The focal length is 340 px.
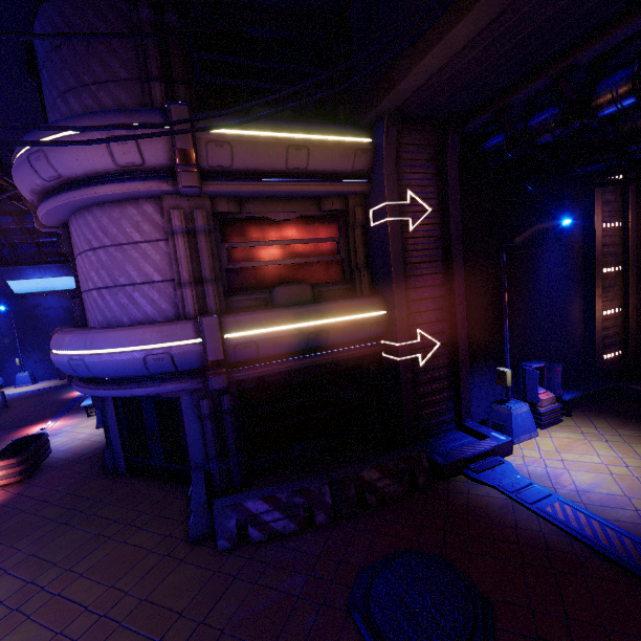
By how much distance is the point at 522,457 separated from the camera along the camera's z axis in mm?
8999

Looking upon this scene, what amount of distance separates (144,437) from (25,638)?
4.86 metres

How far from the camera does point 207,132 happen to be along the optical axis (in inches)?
300

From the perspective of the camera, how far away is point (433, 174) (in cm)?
969

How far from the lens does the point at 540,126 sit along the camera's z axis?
848 cm

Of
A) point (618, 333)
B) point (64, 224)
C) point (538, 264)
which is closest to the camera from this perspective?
point (64, 224)

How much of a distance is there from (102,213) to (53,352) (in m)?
3.86

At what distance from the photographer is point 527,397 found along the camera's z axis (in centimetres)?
1054

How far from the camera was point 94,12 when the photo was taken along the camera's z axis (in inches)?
306

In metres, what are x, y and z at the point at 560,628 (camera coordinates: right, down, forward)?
(3.43, 4.40, 4.69)

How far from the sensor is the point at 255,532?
275 inches

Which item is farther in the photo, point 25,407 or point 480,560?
point 25,407

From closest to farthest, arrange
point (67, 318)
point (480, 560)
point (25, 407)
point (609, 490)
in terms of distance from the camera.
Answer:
1. point (480, 560)
2. point (609, 490)
3. point (25, 407)
4. point (67, 318)

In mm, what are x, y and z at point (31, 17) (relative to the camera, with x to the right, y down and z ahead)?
(-7332, -7706, 8698)

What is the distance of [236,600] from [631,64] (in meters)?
12.7

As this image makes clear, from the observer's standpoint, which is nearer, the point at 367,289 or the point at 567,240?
the point at 367,289

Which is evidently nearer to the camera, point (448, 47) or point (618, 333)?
point (448, 47)

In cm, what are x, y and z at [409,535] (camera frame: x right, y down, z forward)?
(180, 436, 671)

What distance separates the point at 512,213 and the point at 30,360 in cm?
3319

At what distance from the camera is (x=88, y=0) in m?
7.75

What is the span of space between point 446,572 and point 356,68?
456 inches

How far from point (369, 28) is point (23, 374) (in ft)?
101

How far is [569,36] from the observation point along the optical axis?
6.30m
